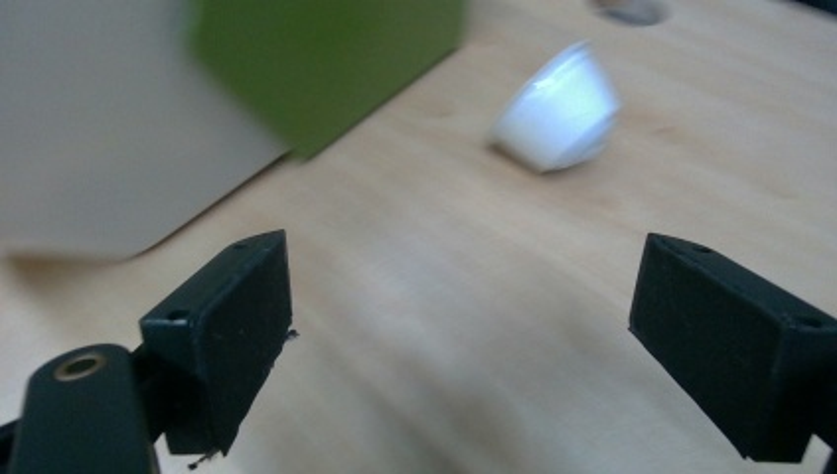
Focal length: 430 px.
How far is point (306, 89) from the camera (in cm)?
16.0
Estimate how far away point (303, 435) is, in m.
0.124
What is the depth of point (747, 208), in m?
0.187
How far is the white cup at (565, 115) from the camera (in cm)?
17.8
